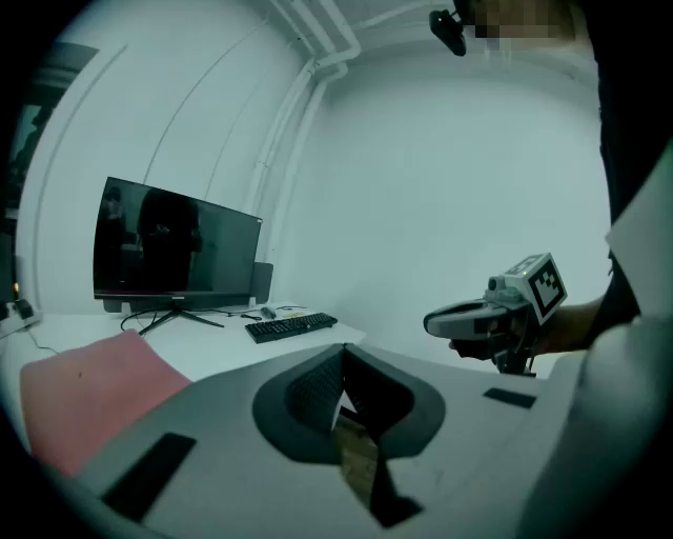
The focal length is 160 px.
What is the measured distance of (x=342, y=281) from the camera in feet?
3.061

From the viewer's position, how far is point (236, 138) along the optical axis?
635 mm

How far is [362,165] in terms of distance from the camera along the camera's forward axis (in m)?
0.885

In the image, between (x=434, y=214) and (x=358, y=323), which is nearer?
(x=434, y=214)

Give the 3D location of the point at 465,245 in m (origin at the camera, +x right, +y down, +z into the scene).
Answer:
(0.591, -0.106, 0.623)

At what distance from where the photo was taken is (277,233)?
95.8cm

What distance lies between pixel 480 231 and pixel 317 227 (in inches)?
36.46

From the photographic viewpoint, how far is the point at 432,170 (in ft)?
2.263

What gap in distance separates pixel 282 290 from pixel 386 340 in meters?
0.766

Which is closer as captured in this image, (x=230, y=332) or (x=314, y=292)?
(x=230, y=332)

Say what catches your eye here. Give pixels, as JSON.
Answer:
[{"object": "mat", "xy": [90, 396]}]

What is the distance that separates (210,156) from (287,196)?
1.683ft

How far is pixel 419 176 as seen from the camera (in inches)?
28.56

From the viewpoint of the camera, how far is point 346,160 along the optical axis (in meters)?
0.939

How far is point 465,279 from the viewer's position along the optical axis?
24.41 inches

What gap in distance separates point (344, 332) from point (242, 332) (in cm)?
48.8

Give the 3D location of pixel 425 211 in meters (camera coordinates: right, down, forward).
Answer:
(0.436, -0.289, 0.715)

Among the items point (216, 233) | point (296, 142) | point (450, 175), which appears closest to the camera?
point (216, 233)
